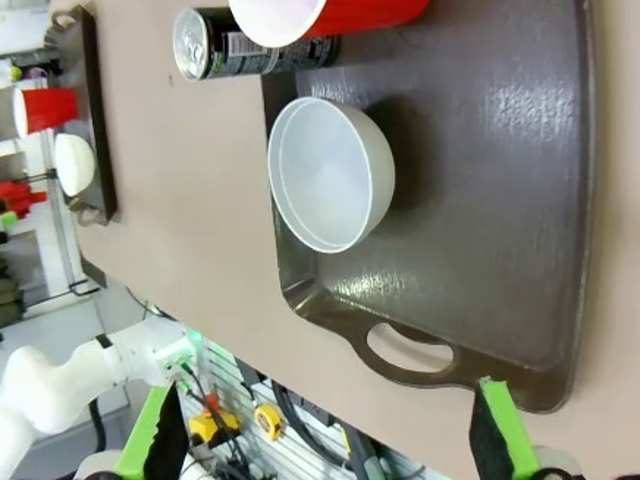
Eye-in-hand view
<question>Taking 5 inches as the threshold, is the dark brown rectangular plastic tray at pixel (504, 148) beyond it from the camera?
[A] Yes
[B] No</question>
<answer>A</answer>
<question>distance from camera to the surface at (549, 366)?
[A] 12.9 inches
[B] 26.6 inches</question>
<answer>A</answer>
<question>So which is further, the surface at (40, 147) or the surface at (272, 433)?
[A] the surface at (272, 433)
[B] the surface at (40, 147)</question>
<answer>B</answer>
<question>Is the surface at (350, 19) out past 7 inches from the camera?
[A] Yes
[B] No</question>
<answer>A</answer>
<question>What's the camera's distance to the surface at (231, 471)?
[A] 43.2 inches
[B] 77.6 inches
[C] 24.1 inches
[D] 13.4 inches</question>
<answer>A</answer>
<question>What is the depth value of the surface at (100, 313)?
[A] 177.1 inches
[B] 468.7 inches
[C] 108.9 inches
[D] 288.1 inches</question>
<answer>A</answer>
